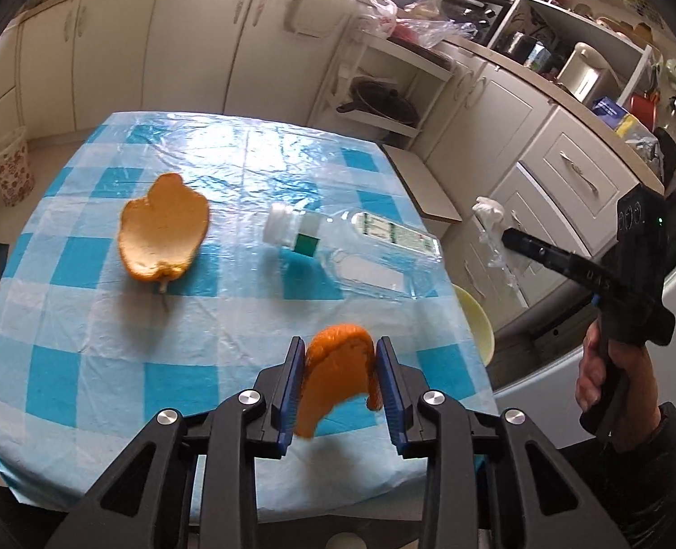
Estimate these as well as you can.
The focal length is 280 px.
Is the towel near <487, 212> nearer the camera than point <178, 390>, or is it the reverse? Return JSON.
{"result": "point <178, 390>"}
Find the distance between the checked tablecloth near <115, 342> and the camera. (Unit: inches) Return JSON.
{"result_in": 5.7}
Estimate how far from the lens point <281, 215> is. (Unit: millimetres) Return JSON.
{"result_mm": 217}
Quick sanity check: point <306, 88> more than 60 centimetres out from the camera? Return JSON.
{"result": true}
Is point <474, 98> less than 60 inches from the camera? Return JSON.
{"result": true}
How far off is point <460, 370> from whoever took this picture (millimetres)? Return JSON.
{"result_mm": 234}
